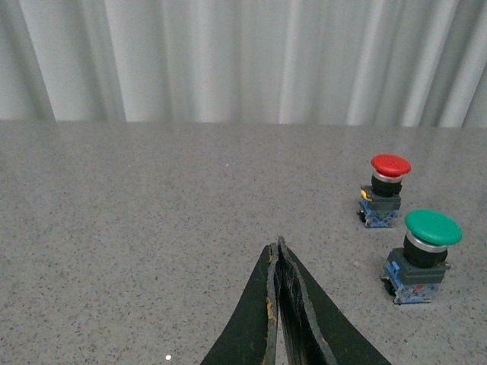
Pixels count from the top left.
Checking the red-capped button at column 389, row 165 against the green-capped button at column 430, row 226, the farther from the camera turns out to be the red-capped button.
The real width of the red-capped button at column 389, row 165 is roughly 36 millimetres.
As the crow flies, the green-capped button at column 430, row 226 to the red-capped button at column 389, row 165 is 100 millimetres.
